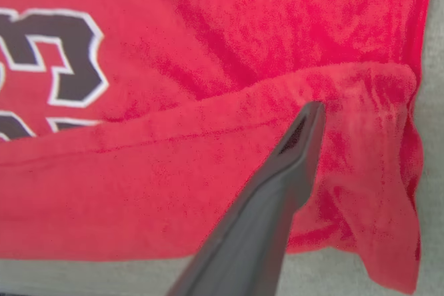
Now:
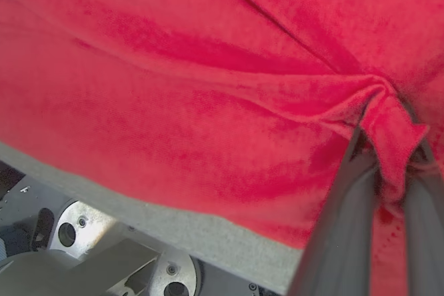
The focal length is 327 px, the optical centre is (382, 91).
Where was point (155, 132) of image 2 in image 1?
[180, 197]
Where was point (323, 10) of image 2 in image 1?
[276, 56]
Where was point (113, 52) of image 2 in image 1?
[131, 146]
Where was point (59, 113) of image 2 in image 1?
[99, 212]
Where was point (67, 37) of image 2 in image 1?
[91, 150]
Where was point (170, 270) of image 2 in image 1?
out of view
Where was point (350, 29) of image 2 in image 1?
[300, 62]
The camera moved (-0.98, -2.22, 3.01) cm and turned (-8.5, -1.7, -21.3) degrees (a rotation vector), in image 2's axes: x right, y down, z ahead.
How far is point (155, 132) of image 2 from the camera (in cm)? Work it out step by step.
Same point in image 1: (180, 197)
Lens distortion: small
With the camera's turn undone = (180, 197) rotated by (8.5, 1.7, 21.3) degrees = (182, 70)
Parallax in y = 70 - 132 = -62 px
Pixels from centre = 70 - 91 = -21 px
Depth = (focal length × move down - pixels from centre × move ahead) / parallax = (327 × (-2.22) - (-21) × 3.01) / (-62) = (-725.94 - (-63.21)) / (-62) = -662.73 / (-62) = 10.7 cm
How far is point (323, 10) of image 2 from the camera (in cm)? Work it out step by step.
Same point in image 1: (276, 56)
Lens distortion: small
With the camera's turn undone = (276, 56) rotated by (8.5, 1.7, 21.3) degrees = (312, -28)
Parallax in y = -28 - 10 = -38 px
Pixels from centre = -28 - 91 = -119 px
Depth = (focal length × move down - pixels from centre × move ahead) / parallax = (327 × (-2.22) - (-119) × 3.01) / (-38) = (-725.94 - (-358.19)) / (-38) = -367.75 / (-38) = 9.7 cm
